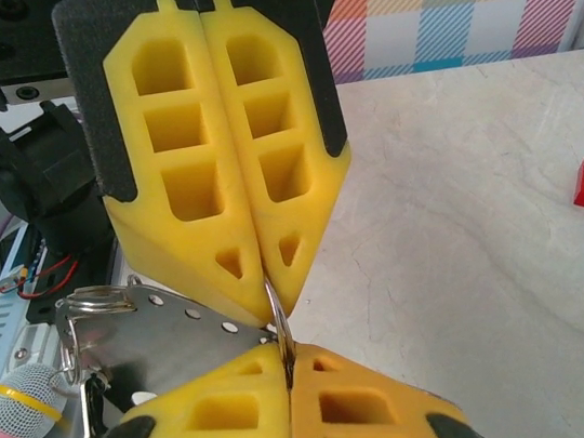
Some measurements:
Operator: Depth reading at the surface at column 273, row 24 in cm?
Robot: 8.5 cm.
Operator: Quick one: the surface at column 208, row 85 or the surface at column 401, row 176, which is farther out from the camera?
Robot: The surface at column 401, row 176.
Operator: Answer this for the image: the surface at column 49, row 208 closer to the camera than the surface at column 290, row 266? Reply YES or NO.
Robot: NO.
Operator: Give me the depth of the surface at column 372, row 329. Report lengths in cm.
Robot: 35.7 cm.
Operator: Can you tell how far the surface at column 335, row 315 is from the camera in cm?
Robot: 36.9 cm.
